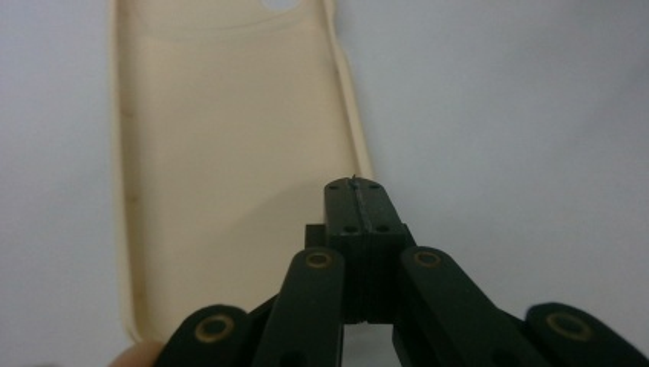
Question: Identify the one closer to the camera: point (557, 204) or point (631, 28). Tell me briefly.
Answer: Point (557, 204), it seems.

Question: How much distance separates the camera from point (619, 121)? Round it. Answer in a sentence.
Answer: Its depth is about 13 cm.

Question: At what distance from the camera does point (245, 178) appear? Round it. Tell me briefly.
Answer: Depth: 11 cm.

Question: Is point (611, 31) out past 6 cm from the camera?
Answer: yes

